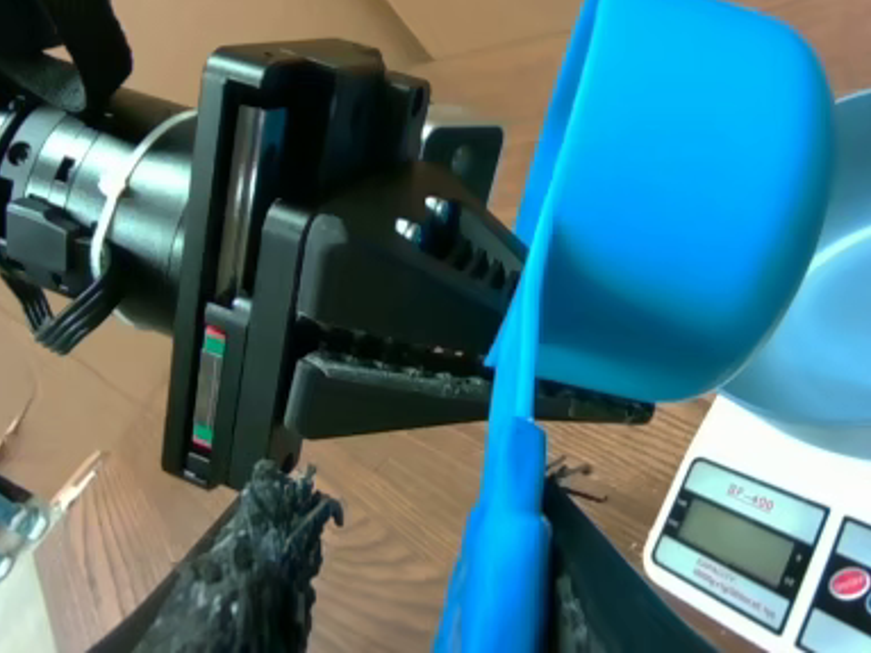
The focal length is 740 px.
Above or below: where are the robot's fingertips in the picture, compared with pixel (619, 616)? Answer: above
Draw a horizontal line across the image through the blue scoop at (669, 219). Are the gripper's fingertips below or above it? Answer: below
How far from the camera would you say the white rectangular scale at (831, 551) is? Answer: about 29.9 centimeters
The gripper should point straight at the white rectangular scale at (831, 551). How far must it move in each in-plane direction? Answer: 16.8 centimeters to the right, 16.9 centimeters down
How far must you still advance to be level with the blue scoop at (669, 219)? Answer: about 2.8 centimeters
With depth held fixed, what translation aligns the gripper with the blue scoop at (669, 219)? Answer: 3.7 centimeters to the right, 2.9 centimeters up
